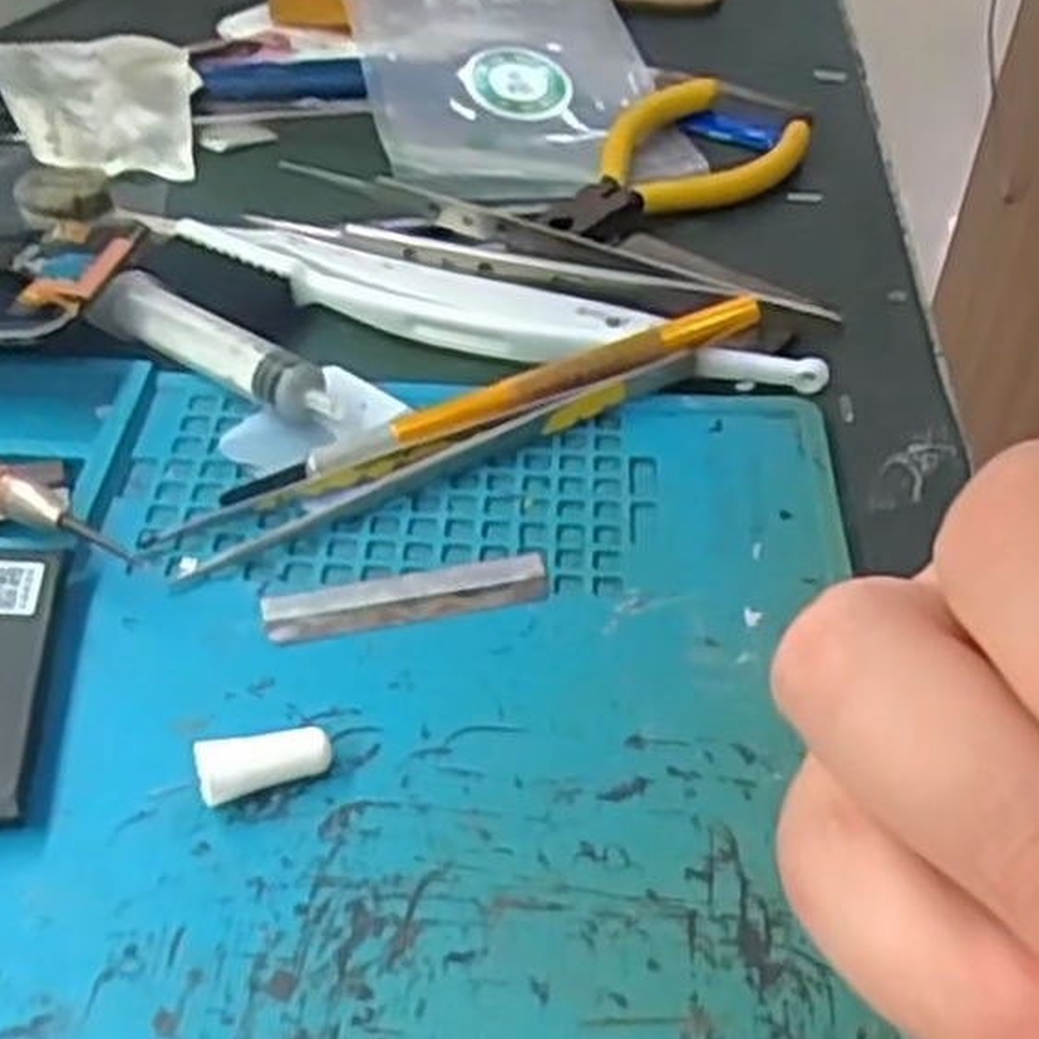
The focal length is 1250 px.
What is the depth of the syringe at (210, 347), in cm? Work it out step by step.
Edges: (103, 290), (331, 412)
Physical size across the line of sight ~ 6.0 cm
Apparent size = sqrt((331 - 103)**2 + (412 - 290)**2) = 259 px
Depth = focal length * physical size / apparent size = 1250 * 6.0 / 259 = 29.0 cm
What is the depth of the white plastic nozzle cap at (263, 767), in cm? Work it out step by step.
Edges: (195, 775), (333, 755)
Physical size across the line of sight ~ 2.4 cm
Apparent size = sqrt((333 - 195)**2 + (775 - 755)**2) = 139 px
Depth = focal length * physical size / apparent size = 1250 * 2.4 / 139 = 21.6 cm
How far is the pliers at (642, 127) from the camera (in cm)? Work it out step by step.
Edges: (551, 217), (807, 153)
Physical size across the line of sight ~ 7.7 cm
Apparent size = sqrt((807 - 551)**2 + (217 - 153)**2) = 264 px
Depth = focal length * physical size / apparent size = 1250 * 7.7 / 264 = 36.5 cm
